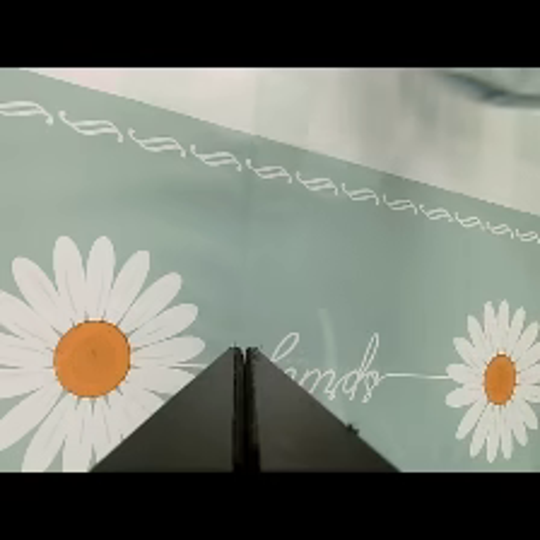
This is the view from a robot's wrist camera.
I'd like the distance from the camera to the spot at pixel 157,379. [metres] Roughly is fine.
It's about 0.30 metres away.
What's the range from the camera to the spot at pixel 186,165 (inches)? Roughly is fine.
About 12 inches.
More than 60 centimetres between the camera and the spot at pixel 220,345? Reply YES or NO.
NO
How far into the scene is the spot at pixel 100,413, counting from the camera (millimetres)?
It's 287 millimetres away.
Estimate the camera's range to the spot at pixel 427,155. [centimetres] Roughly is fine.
41 centimetres from the camera.
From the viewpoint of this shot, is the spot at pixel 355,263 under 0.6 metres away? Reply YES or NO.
YES
